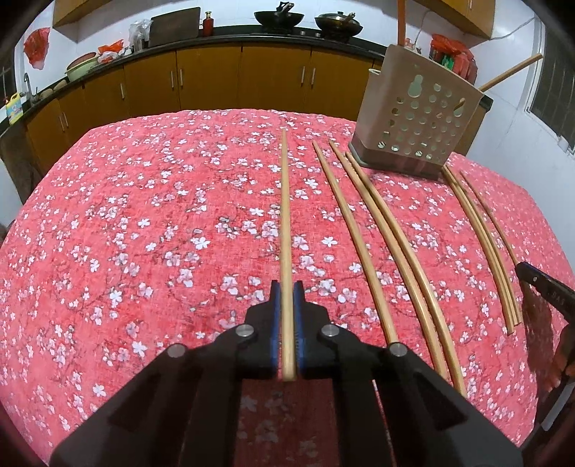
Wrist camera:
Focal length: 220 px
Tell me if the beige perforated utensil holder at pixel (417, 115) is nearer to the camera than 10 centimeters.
no

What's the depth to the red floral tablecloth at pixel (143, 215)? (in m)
0.154

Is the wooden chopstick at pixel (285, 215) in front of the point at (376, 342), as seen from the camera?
no

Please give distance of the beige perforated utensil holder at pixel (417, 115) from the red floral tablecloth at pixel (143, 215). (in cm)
27.6

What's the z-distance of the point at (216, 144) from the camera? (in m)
0.229

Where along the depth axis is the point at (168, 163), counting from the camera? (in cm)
20.1

